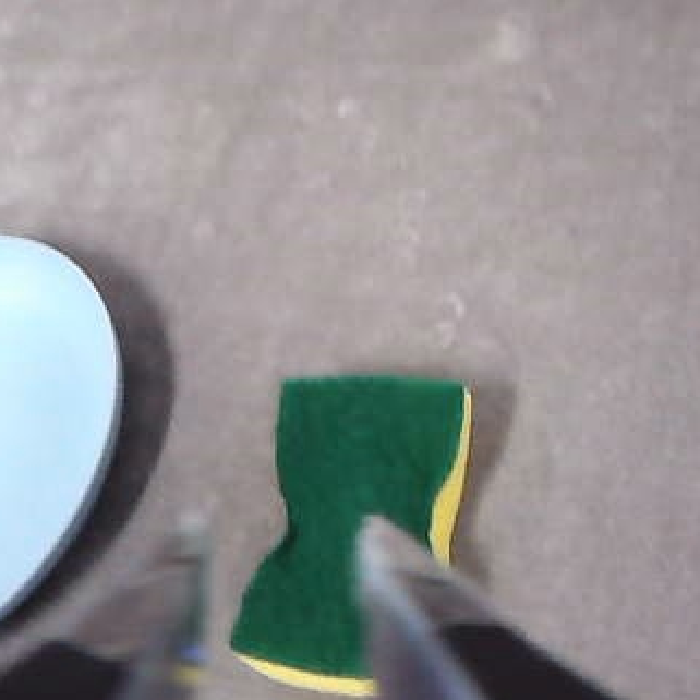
Measured sideways from the fingers, the position of the sponge near (367, 443) is 1.1 inches to the right.
In the gripper's forward direction, the gap from the tips to the sponge near (367, 443) measures 7.0 inches.
